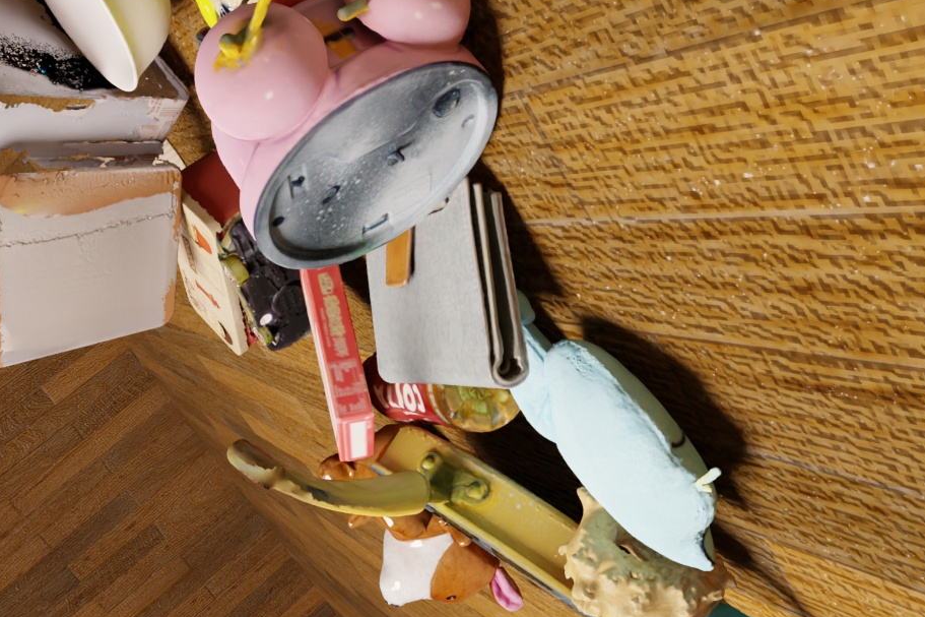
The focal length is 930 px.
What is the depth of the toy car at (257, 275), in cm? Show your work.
Edge pixels: (237, 216), (291, 346)
Real size ≈ 11.0 cm
Size in the image = √((291 − 237)² + (346 − 216)²) = 141 px
Distance from the camera = focal length × real size ÷ size in the image = 930 × 11.0 ÷ 141 = 72.6 cm
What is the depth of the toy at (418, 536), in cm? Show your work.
Edge pixels: (391, 423), (509, 610)
Real size ≈ 19.2 cm
Size in the image = √((509 − 391)² + (610 − 423)²) = 221 px
Distance from the camera = focal length × real size ÷ size in the image = 930 × 19.2 ÷ 221 = 80.8 cm
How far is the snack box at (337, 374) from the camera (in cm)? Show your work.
Edge pixels: (320, 268), (361, 458)
Real size ≈ 13.5 cm
Size in the image = √((361 − 320)² + (458 − 268)²) = 194 px
Distance from the camera = focal length × real size ÷ size in the image = 930 × 13.5 ÷ 194 = 64.7 cm
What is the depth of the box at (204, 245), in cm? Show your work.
Edge pixels: (213, 152), (236, 354)
Real size ≈ 17.3 cm
Size in the image = √((236 − 213)² + (354 − 152)²) = 203 px
Distance from the camera = focal length × real size ÷ size in the image = 930 × 17.3 ÷ 203 = 79.3 cm
